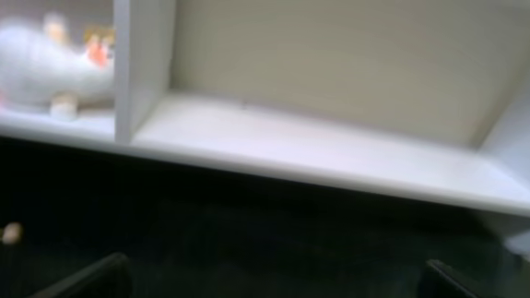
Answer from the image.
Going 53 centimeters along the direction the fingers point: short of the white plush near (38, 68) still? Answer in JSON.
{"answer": false}
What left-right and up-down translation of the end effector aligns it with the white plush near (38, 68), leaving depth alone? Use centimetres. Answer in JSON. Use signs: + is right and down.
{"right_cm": -22.5, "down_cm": -2.4}
